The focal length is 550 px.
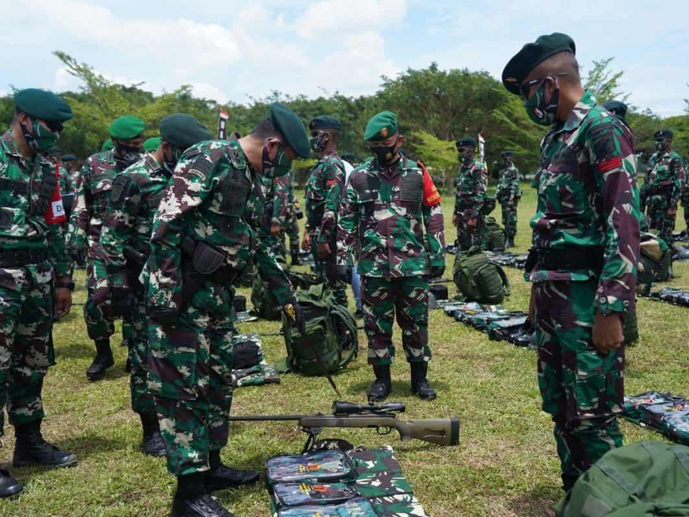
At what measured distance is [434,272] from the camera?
5.27 m

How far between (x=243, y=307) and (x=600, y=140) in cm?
682

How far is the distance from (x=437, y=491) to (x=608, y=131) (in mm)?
2425

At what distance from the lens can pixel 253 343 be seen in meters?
6.02

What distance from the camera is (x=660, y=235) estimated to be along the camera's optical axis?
432 inches

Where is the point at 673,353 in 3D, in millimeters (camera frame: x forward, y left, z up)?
(6147, -3736, -1076)

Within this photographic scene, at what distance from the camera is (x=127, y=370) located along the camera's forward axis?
20.6 feet

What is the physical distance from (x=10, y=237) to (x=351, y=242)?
2.91 metres

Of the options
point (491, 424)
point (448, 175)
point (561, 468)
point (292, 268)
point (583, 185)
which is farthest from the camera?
point (448, 175)

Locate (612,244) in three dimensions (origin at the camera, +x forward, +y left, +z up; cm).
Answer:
(259, -128, 7)

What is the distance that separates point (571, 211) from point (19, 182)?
3.56 metres

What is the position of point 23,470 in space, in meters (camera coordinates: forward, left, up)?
(4.07, 2.31, -1.53)

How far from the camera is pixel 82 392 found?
5.67 metres

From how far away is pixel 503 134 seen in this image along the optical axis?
43.0 meters

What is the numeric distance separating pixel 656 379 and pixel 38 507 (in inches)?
211

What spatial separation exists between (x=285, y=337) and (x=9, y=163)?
128 inches

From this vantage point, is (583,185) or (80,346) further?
(80,346)

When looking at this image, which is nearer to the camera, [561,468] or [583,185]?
[583,185]

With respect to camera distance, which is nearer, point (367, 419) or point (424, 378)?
point (367, 419)

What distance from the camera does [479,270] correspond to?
8.82m

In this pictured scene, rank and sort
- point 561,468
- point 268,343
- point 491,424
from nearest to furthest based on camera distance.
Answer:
point 561,468 → point 491,424 → point 268,343

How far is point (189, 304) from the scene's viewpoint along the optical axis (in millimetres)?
3243
